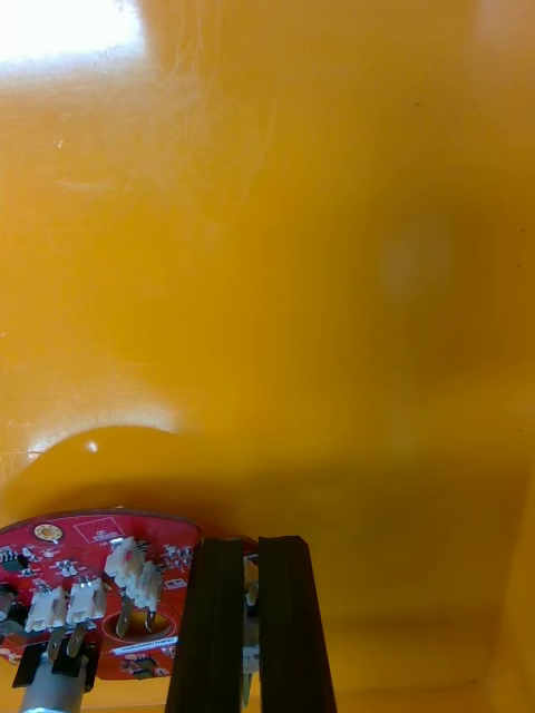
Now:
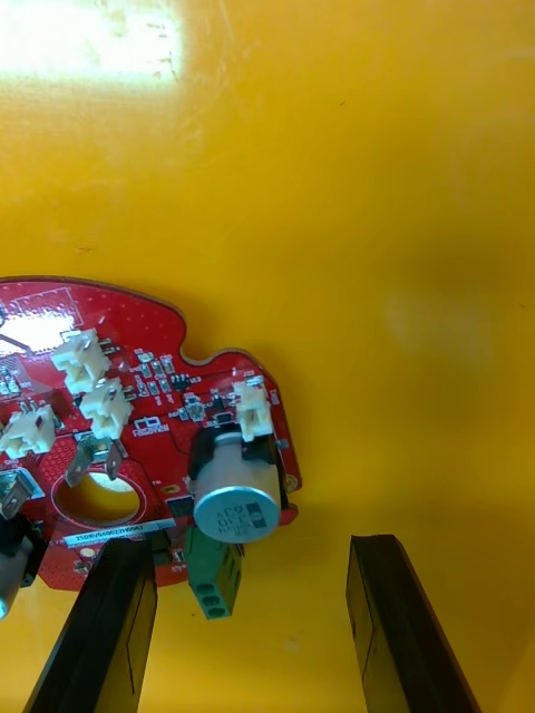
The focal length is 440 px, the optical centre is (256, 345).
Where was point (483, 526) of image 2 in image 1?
[450, 389]
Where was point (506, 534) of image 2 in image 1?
[478, 394]
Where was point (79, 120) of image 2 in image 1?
out of view
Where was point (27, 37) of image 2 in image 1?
out of view
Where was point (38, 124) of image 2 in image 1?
out of view
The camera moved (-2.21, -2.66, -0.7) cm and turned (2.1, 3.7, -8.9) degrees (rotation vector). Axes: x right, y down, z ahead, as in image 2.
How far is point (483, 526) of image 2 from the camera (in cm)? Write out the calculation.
Match in image 1: (450, 389)
Lens distortion: small
Without the rotation = (450, 389) rotated by (-2.1, -3.7, 8.9) degrees = (408, 431)
Disparity in y = 431 - 526 = -95 px
Pixels from centre = 431 - 345 = 86 px
Depth = (focal length · move down - pixels from centre · move ahead) / disparity = (440 · (-2.66) - 86 · (-0.7)) / (-95) = (-1170.4 - (-60.2)) / (-95) = -1110.2 / (-95) = 11.7 cm
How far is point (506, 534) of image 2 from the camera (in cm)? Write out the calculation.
Match in image 1: (478, 394)
Lens distortion: small
Without the rotation = (478, 394) rotated by (-2.1, -3.7, 8.9) degrees = (434, 440)
Disparity in y = 440 - 534 = -94 px
Pixels from centre = 440 - 345 = 95 px
Depth = (focal length · move down - pixels from centre · move ahead) / disparity = (440 · (-2.66) - 95 · (-0.7)) / (-94) = (-1170.4 - (-66.5)) / (-94) = -1103.9 / (-94) = 11.7 cm
